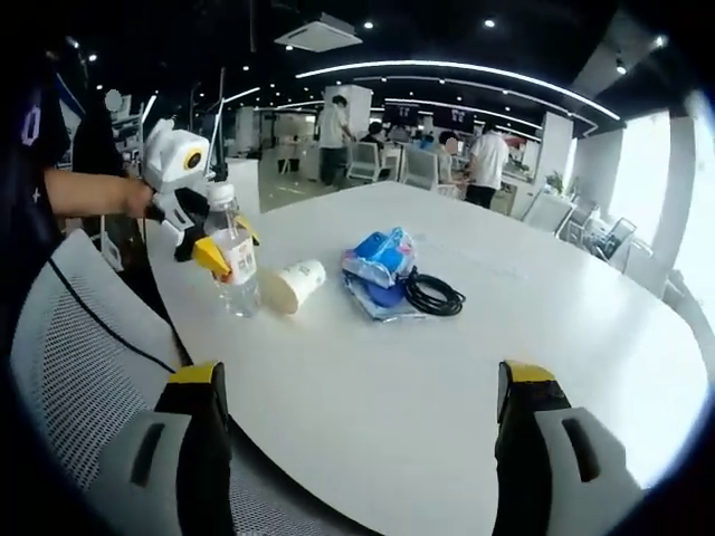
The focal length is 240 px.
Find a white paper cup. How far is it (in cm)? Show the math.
Pixel: (286, 287)
Edge pixels: (288, 267), (300, 305)
Span in the image = √((300 - 288)² + (305 - 267)²) = 40 px
Actual span ≈ 5.7 cm
Distance from the camera = focal length · actual span / span in the image = 240 · 5.7 / 40 = 34.2 cm
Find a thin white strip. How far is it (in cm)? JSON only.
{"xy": [393, 61], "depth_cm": 313.1}
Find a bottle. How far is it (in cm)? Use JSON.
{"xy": [239, 290], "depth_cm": 25.9}
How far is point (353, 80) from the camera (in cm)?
438.2
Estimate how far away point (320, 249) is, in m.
0.521
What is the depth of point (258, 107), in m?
4.310
